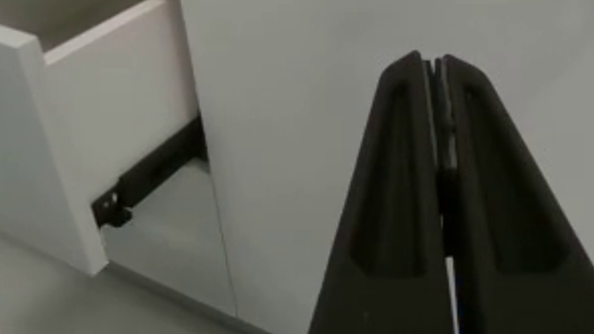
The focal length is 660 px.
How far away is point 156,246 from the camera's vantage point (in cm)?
84.1

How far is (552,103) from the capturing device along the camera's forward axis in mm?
456

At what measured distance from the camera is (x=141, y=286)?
0.942 metres

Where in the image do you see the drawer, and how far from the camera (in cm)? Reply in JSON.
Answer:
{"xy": [49, 75], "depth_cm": 51.2}

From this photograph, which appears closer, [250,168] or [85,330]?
[250,168]

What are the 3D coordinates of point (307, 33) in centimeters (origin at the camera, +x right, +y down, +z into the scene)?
(0.8, -10.8, 52.7)

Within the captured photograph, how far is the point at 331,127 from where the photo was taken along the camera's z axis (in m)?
0.574

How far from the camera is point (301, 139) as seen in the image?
1.971ft

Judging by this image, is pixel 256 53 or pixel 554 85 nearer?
pixel 554 85

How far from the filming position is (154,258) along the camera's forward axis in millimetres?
867

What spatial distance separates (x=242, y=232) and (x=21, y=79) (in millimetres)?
310

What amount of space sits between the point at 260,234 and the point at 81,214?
0.659ft

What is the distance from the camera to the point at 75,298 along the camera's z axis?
0.955 metres

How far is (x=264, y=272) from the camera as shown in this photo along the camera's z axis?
0.755 m

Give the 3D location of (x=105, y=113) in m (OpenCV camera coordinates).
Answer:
(-0.158, -0.046, 0.574)

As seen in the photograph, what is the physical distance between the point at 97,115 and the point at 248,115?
5.07 inches

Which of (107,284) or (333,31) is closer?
(333,31)

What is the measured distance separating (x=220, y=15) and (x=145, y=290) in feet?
1.620
